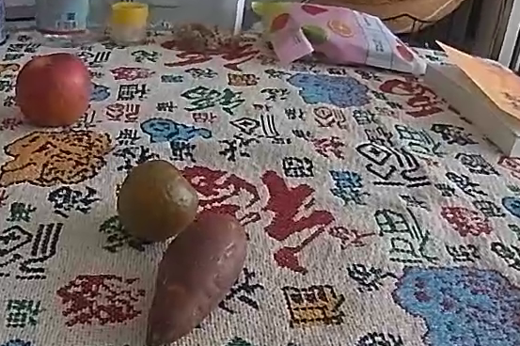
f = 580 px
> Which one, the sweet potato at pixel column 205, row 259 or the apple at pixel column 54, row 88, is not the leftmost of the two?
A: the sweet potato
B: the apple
A
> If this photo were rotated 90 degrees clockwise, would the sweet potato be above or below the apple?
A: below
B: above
A
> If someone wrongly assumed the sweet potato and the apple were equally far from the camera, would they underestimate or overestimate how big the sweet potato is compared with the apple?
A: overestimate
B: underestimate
A
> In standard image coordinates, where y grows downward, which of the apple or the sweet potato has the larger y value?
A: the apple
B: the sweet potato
B
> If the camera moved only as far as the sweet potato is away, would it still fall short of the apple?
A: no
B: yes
B
